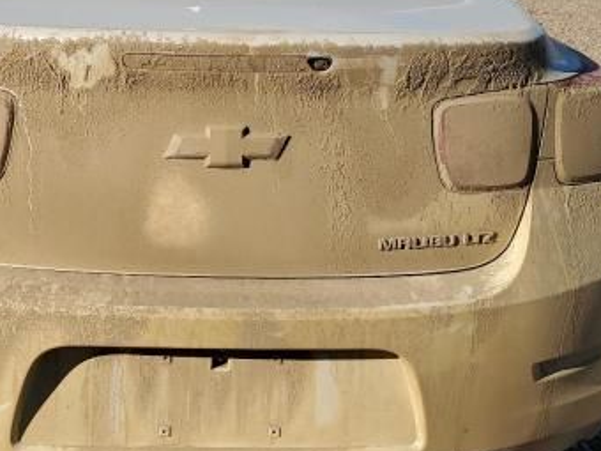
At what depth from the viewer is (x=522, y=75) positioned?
1.93m

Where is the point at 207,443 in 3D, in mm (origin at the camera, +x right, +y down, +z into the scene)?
(-179, 416, 1837)

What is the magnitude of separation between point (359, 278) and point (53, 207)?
609 mm

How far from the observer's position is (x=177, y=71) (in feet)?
5.74

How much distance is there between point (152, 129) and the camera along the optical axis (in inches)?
69.3

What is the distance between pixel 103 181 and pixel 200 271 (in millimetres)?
257

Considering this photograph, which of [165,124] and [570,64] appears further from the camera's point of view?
[570,64]

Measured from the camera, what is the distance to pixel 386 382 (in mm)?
1886

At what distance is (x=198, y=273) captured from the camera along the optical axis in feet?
6.05

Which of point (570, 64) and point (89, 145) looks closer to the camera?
point (89, 145)

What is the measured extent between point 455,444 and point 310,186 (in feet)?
1.93

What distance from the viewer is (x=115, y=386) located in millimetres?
1808

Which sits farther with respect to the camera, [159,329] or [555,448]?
[555,448]

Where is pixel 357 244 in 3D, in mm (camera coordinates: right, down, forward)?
(110, 37, 1875)

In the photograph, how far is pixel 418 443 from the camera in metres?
1.92

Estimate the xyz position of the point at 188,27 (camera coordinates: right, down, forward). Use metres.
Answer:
(-0.21, -0.38, 1.79)

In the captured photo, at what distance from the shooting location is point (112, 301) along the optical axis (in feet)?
5.80

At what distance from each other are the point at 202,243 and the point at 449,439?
62 cm

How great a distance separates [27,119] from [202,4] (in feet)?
1.52

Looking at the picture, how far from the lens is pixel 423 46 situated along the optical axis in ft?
6.03

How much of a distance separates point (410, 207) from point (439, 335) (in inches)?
9.8
